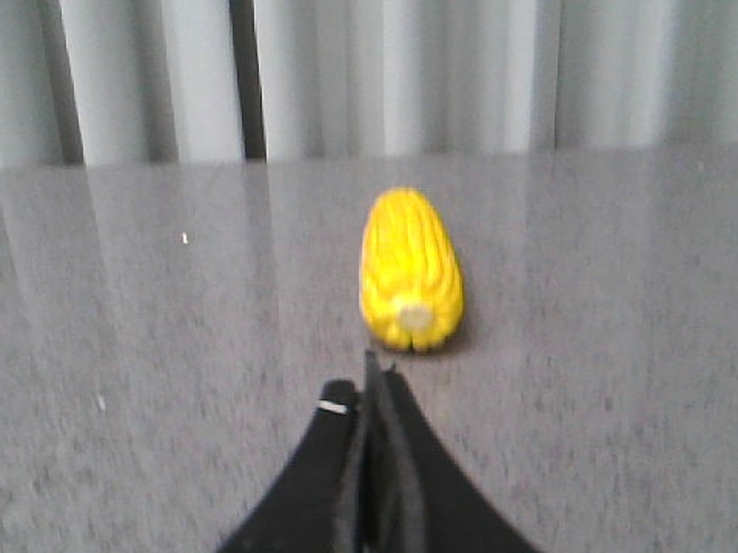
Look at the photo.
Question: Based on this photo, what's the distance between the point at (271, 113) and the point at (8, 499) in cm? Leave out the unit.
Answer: 47

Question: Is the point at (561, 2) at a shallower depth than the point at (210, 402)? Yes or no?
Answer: No.

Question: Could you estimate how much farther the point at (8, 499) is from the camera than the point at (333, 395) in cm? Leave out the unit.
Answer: 18

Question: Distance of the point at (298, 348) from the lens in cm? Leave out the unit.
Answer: 38

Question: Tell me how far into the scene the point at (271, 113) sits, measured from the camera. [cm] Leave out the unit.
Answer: 70

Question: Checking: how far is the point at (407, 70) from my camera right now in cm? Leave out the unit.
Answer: 67

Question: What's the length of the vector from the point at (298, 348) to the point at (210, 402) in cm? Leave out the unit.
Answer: 6

